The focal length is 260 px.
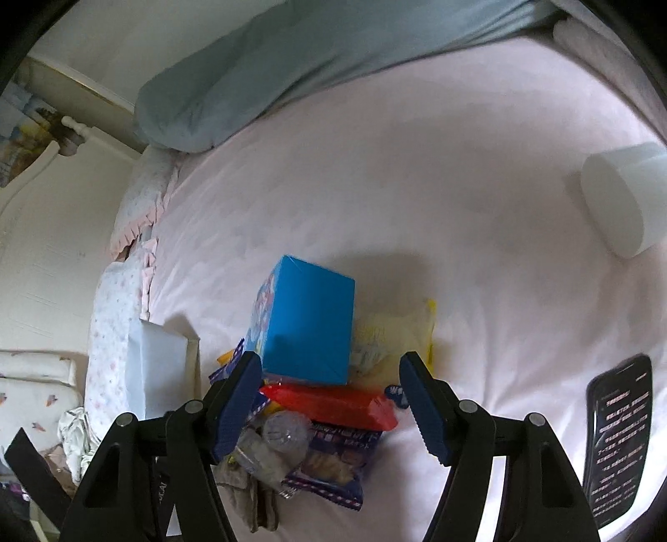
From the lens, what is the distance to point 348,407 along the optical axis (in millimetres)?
173

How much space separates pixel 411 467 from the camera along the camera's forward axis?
17.6cm

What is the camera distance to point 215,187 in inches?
19.56

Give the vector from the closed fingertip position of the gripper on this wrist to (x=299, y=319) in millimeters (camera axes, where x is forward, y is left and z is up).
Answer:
(46, 23, 15)

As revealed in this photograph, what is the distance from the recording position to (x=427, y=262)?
229 mm

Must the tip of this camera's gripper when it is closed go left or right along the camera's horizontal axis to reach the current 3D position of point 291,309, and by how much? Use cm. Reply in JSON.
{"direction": "left", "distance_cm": 2.9}

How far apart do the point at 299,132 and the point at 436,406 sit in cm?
46.9

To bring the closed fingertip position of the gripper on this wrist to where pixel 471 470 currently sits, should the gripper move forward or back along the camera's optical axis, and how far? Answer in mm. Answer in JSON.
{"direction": "back", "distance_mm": 86}

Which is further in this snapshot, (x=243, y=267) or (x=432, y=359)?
(x=243, y=267)

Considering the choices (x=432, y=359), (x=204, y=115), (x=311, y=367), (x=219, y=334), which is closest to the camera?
(x=311, y=367)

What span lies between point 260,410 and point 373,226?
0.23 metres

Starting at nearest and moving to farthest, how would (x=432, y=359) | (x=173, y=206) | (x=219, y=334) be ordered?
(x=432, y=359), (x=219, y=334), (x=173, y=206)

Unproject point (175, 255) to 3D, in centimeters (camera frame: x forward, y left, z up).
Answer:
(50.7, 35.9, 7.7)

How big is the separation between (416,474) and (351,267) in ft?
0.70

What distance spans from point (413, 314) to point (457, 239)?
0.08 m

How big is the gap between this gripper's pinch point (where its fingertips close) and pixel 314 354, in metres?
0.04

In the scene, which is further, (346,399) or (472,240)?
(472,240)

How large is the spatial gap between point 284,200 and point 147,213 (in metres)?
0.63

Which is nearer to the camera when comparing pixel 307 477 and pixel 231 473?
pixel 307 477

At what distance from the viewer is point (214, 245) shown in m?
0.42

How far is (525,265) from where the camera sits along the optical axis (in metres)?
0.18

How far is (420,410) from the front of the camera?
3.18 inches

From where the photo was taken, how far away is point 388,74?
34.9 centimetres

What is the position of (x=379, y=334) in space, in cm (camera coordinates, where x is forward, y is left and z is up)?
(19.9, -3.7, -3.6)

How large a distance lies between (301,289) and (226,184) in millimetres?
410

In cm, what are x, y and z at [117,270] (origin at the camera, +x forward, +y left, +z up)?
(56.4, 63.8, 5.4)

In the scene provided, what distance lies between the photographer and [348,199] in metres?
0.30
